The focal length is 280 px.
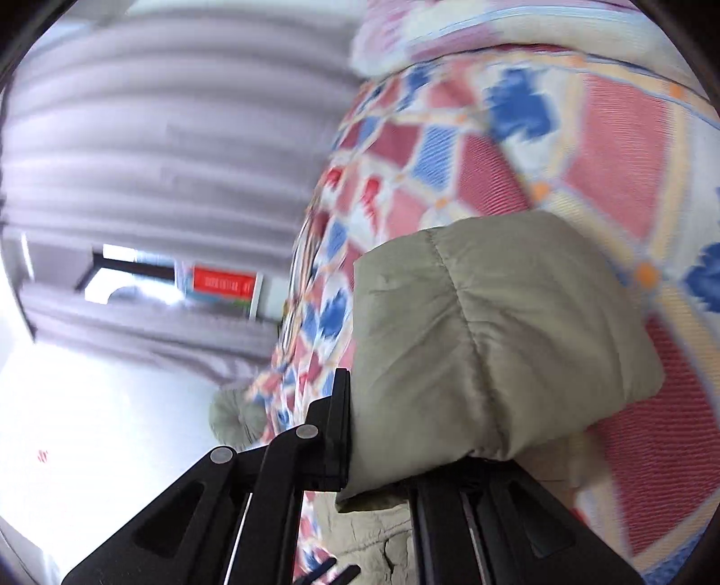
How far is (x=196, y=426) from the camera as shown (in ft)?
3.961

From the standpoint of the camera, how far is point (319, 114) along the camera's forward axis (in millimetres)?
750

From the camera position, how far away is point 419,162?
40.8cm

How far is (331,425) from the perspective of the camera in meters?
0.084

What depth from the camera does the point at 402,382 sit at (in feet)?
0.281

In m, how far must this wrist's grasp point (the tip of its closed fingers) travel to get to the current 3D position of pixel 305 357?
0.765

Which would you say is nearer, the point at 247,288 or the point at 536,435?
the point at 536,435

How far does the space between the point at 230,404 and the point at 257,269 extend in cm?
72.1

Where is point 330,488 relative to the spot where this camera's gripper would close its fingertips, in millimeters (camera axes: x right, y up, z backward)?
(-8, -17, 60)

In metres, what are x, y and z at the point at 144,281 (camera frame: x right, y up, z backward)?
(-1.417, 0.179, -1.492)

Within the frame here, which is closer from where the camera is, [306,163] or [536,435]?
[536,435]

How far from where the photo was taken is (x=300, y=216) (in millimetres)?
942

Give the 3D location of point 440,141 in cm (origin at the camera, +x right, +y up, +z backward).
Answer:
(13.7, 25.9, -36.0)

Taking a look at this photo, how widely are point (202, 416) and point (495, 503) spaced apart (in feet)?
5.167

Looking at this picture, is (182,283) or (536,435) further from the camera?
(182,283)

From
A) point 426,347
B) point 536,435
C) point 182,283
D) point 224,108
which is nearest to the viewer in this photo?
point 536,435

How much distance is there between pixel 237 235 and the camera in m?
0.927

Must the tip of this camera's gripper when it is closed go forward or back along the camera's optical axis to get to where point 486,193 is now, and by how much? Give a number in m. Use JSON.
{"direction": "forward", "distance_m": 0.140}

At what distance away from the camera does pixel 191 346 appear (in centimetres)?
124.4

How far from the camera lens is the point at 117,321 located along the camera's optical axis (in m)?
1.034

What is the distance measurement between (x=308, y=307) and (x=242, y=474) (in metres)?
0.808

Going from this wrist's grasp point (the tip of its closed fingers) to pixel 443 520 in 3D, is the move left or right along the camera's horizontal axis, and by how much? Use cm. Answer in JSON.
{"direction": "right", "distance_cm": 1.9}

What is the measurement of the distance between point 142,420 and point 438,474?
64.24 inches

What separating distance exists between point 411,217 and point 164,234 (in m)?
0.911

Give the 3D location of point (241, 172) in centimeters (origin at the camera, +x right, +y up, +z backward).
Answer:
(-37.0, 45.1, -79.3)

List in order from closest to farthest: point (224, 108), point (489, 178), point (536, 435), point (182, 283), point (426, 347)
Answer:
point (536, 435), point (426, 347), point (489, 178), point (224, 108), point (182, 283)

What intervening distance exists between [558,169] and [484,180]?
0.099m
